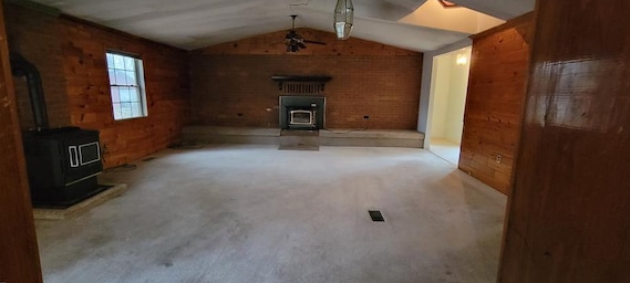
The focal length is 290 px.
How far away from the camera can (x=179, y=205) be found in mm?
2985

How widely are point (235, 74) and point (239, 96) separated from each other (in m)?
0.54

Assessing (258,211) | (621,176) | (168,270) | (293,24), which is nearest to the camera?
(621,176)

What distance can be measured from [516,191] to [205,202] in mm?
2889

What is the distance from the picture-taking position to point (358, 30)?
18.9 ft

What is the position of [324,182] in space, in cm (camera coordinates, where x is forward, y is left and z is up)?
(383, -12, -54)

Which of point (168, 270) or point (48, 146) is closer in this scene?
point (168, 270)

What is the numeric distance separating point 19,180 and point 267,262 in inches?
65.5

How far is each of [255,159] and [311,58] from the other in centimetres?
306

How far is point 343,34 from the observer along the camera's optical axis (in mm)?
2856

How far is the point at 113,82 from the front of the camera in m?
4.55

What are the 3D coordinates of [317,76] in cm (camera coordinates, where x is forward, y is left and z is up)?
(676, -4, 151)

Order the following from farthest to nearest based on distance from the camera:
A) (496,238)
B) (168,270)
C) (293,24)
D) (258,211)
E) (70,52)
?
1. (293,24)
2. (70,52)
3. (258,211)
4. (496,238)
5. (168,270)

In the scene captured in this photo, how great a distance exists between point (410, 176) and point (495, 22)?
2.22m

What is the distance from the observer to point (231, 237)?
236cm

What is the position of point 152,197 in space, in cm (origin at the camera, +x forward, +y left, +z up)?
(318, 181, -62)

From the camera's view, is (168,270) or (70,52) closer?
(168,270)

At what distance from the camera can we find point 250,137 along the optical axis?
652 centimetres

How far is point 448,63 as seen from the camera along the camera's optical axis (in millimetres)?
7525

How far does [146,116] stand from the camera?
17.3 feet

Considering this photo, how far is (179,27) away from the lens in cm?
464

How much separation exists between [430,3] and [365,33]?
77.5 inches

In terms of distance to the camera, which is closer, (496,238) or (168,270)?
(168,270)
